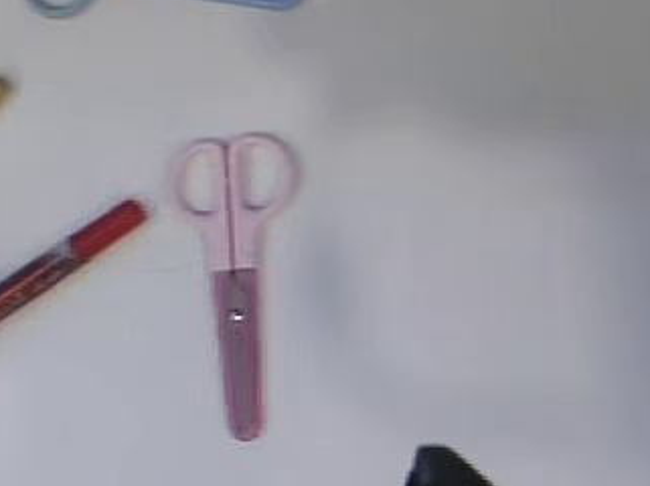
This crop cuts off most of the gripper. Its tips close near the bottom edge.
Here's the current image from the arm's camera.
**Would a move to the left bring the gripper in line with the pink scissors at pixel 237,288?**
no

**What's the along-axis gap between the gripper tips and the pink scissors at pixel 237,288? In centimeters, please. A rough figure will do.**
26

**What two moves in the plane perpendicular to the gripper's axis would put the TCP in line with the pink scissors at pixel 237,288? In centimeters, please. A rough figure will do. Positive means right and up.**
[3, -10]

